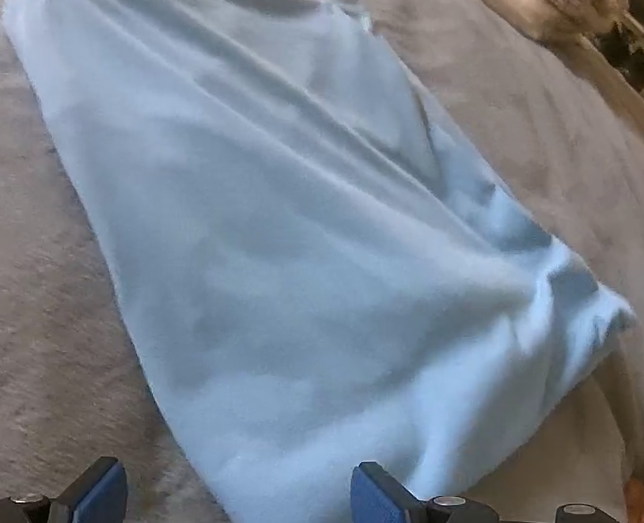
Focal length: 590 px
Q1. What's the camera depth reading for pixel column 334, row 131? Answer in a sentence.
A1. The estimated depth of pixel column 334, row 131 from the camera is 0.238 m.

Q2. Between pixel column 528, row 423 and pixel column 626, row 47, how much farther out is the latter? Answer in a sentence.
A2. The distance from the camera to pixel column 626, row 47 minus the distance to pixel column 528, row 423 comes out to 1.217 m.

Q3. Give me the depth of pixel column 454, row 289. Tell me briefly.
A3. Pixel column 454, row 289 is at a depth of 0.201 m.

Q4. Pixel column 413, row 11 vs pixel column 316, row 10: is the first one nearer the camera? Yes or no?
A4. no

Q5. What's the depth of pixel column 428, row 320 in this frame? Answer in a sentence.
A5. Measured from the camera, pixel column 428, row 320 is 0.192 m away.

